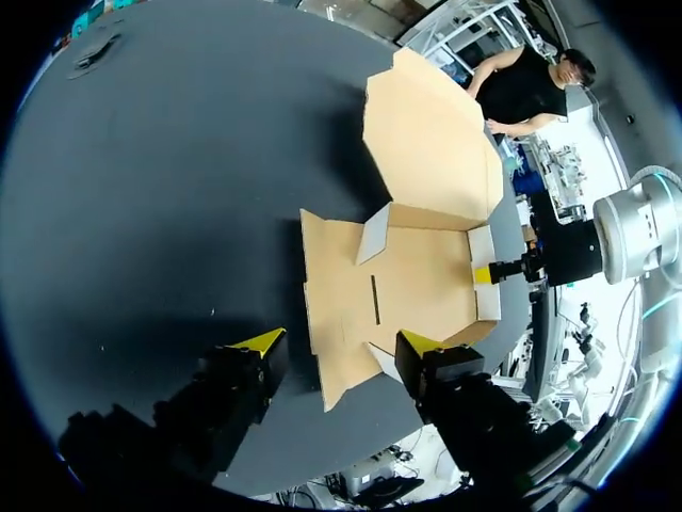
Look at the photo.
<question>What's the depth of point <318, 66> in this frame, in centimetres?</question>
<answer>21.3cm.</answer>
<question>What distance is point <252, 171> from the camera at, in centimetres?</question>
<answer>15.5cm.</answer>
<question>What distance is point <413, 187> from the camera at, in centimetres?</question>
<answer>18.4cm.</answer>
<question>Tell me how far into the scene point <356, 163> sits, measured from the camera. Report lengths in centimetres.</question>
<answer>21.0cm.</answer>
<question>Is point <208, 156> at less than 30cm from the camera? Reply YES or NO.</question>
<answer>YES.</answer>
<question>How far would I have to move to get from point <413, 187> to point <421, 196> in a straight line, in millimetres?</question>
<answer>13mm.</answer>
